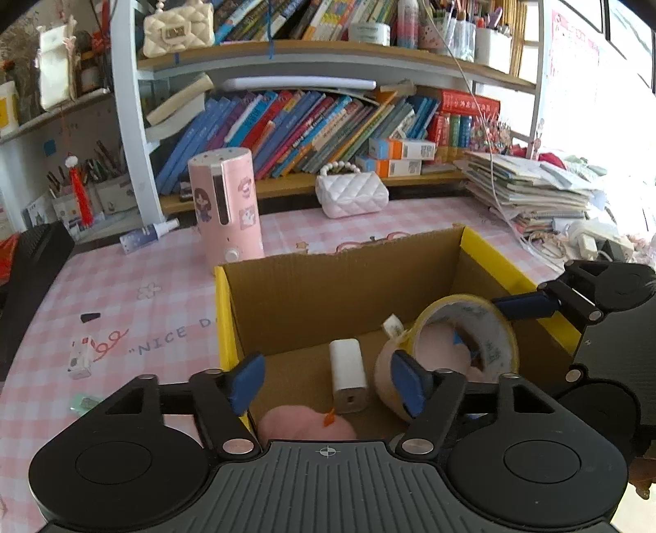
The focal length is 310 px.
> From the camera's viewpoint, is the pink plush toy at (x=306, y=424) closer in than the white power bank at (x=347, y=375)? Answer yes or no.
yes
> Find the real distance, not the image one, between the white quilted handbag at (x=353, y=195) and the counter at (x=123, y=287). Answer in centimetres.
around 40.9cm
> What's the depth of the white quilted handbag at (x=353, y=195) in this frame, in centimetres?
around 52.4cm
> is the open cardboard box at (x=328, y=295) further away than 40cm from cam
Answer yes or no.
no
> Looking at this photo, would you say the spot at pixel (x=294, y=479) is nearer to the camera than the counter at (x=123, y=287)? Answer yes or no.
yes
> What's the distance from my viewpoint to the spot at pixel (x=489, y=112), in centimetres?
around 65.3cm
